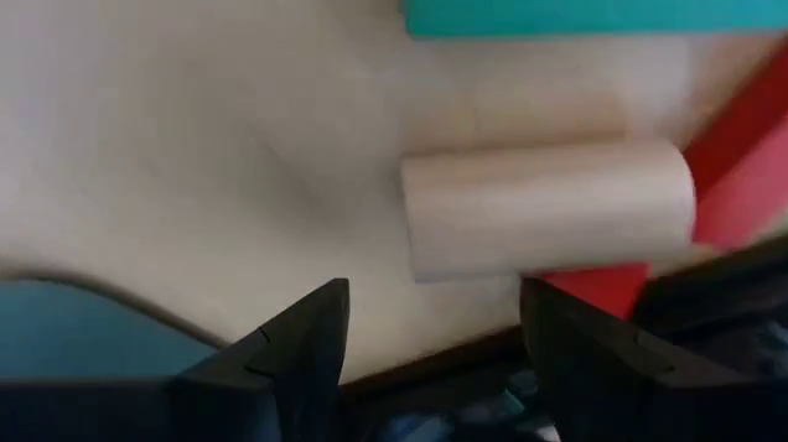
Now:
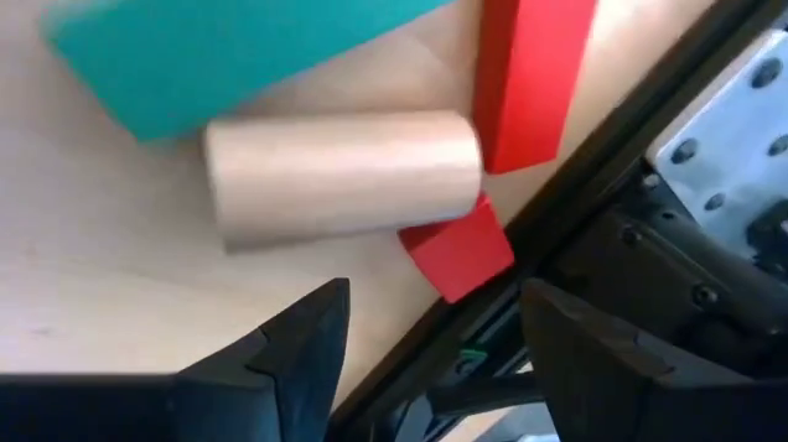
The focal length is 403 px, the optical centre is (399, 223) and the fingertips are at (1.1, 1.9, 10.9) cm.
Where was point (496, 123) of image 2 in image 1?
[711, 186]
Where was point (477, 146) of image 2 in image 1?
[694, 198]
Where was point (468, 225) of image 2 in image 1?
[610, 276]
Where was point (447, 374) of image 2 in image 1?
[475, 407]
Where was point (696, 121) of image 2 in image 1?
out of view
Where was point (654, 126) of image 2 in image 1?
out of view
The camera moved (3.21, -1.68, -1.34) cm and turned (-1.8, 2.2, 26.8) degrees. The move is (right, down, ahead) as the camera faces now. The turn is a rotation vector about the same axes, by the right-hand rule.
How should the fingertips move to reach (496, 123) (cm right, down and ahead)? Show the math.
In image 1: (711, 186)
Lens distortion: small
Corrected for the turn = (711, 186) rotated by (1.8, -2.2, -26.8) degrees = (638, 44)
Parallax in x = 638 - 496 = 142 px
Pixels from centre = 638 - 399 = 239 px
Depth = (focal length × move right - pixels from centre × move ahead) / parallax = (403 × 3.21 - 239 × (-1.34)) / 142 = (1293.63 - (-320.26)) / 142 = 1613.89 / 142 = 11.4 cm
Right of the camera = (x - centre x) × depth / focal length = (496 - 399) × 11.4 / 403 = 2.7 cm
Down from the camera = (y - centre y) × depth / focal length = (123 - 223) × 11.4 / 403 = -2.8 cm
From the fingertips = (right, down, depth) - fingertips = (2.7, -2.8, 11.4) - (1.1, 1.9, 10.9) = (1.6, -4.7, 0.5) cm
Is that point where the fingertips would close? no
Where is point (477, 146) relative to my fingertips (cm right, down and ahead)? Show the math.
In image 1: (694, 198)
Lens distortion: small
Corrected for the turn = (694, 198) rotated by (1.8, -2.2, -26.8) degrees = (629, 62)
Parallax in x = 629 - 477 = 152 px
Pixels from centre = 629 - 399 = 230 px
Depth = (focal length × move right - pixels from centre × move ahead) / parallax = (403 × 3.21 - 230 × (-1.34)) / 152 = (1293.63 - (-308.2)) / 152 = 1601.83 / 152 = 10.5 cm
Right of the camera = (x - centre x) × depth / focal length = (477 - 399) × 10.5 / 403 = 2.0 cm
Down from the camera = (y - centre y) × depth / focal length = (146 - 223) × 10.5 / 403 = -2.0 cm
From the fingertips = (right, down, depth) - fingertips = (2.0, -2.0, 10.5) - (1.1, 1.9, 10.9) = (0.9, -3.9, -0.4) cm
Is that point where the fingertips would close? no
